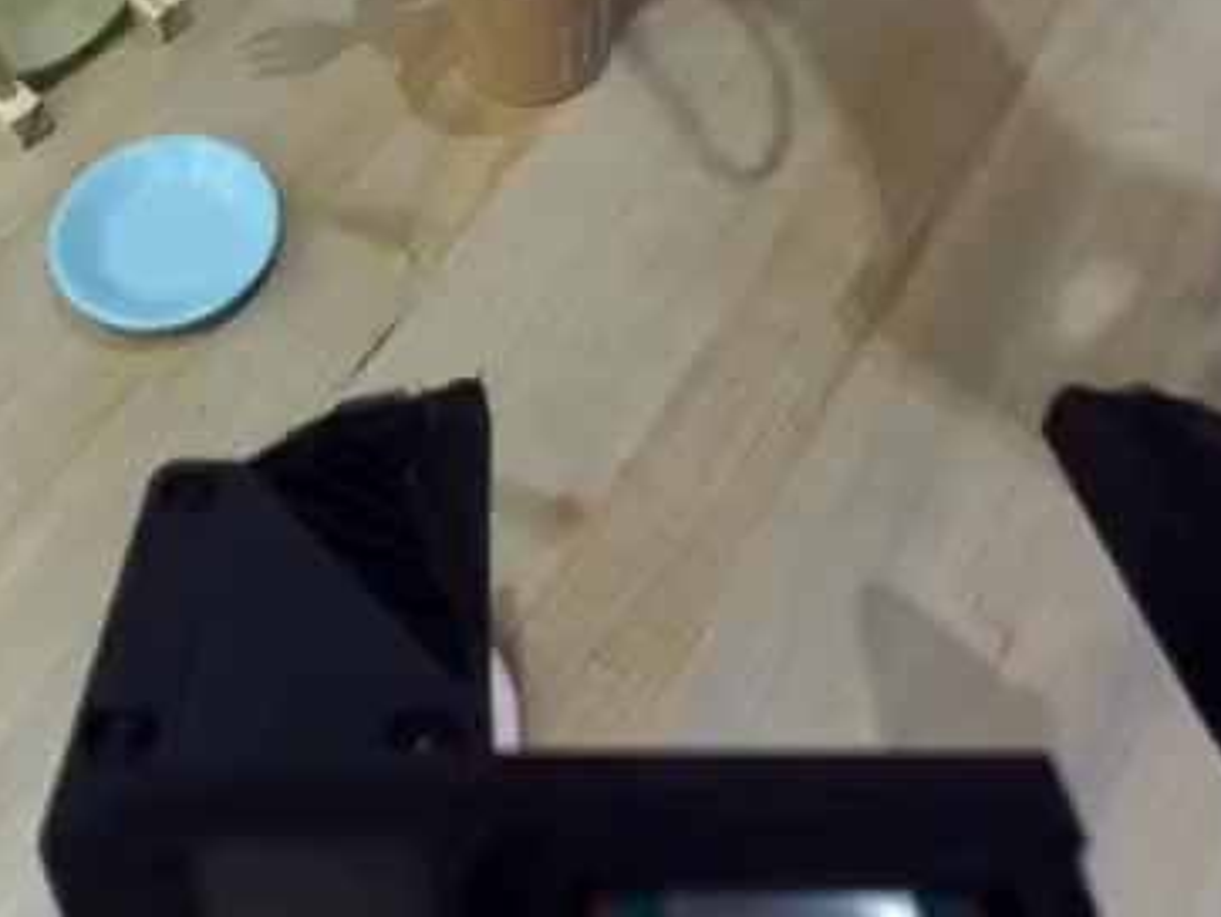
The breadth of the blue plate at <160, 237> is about 7.8 cm.
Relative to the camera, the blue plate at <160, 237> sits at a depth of 42.9 cm.
